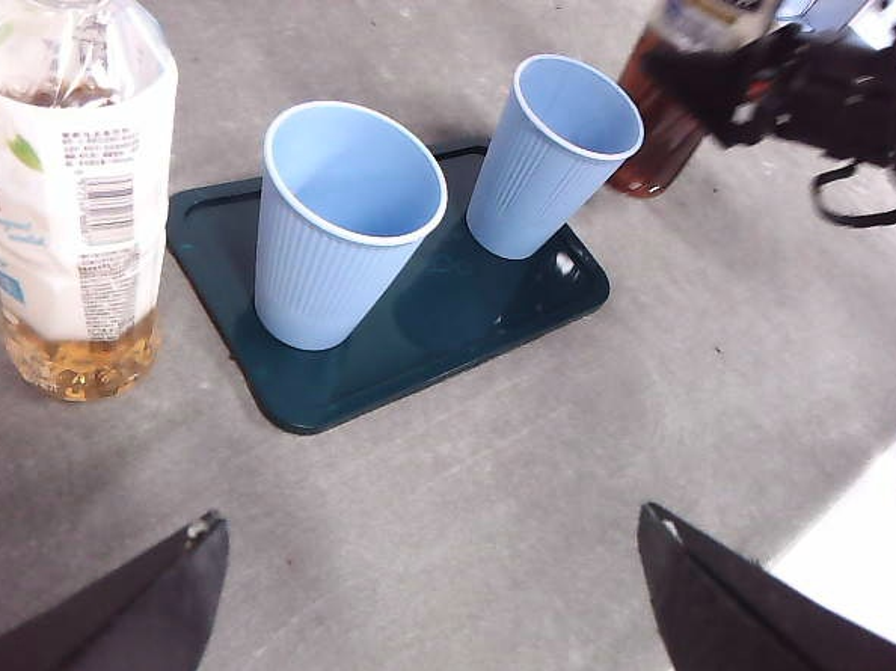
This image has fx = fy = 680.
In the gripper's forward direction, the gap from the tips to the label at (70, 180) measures 4.3 in.
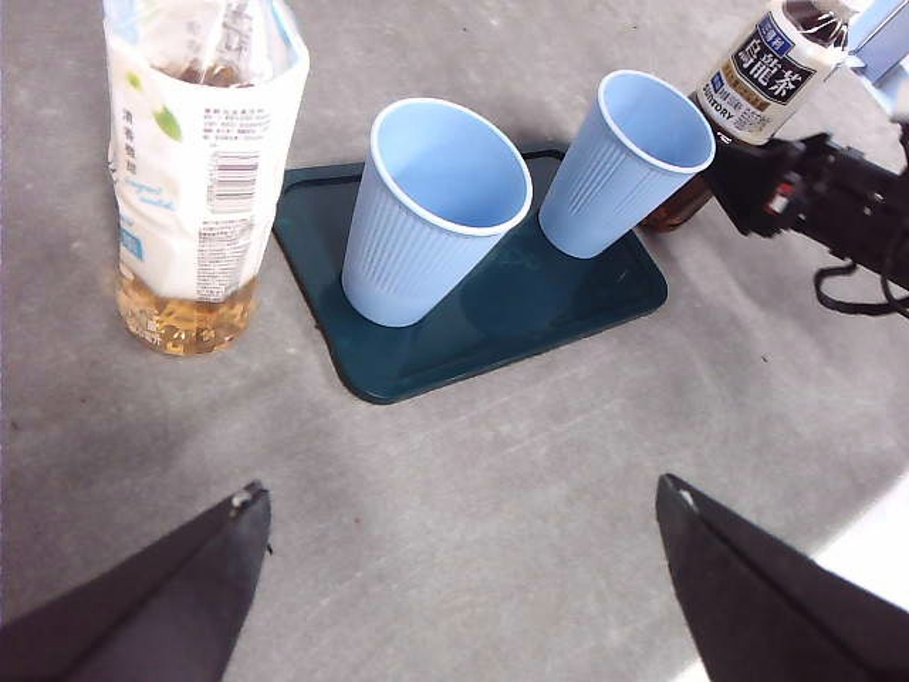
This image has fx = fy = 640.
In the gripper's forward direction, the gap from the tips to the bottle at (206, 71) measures 4.3 in.
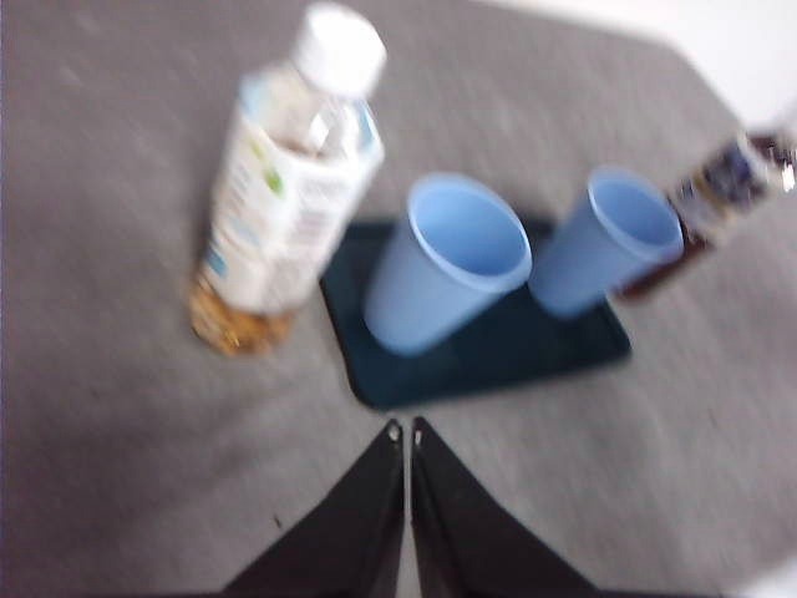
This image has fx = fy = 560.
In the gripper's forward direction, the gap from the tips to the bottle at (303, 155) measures 5.2 in.
